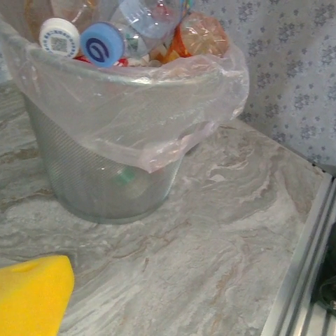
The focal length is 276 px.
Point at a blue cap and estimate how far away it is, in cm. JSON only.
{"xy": [102, 43], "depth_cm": 21.4}
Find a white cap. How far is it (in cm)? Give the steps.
Position in the image: (59, 36)
Edge pixels: (55, 53), (65, 19)
Span in pixels = √((65 - 55)² + (53 - 19)²) = 35 px
True span ≈ 2.9 cm
Depth = focal length × true span / span in pixels = 276 × 2.9 / 35 = 22.9 cm
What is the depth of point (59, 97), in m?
0.24
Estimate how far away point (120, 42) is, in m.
0.22
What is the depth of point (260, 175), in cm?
62.4
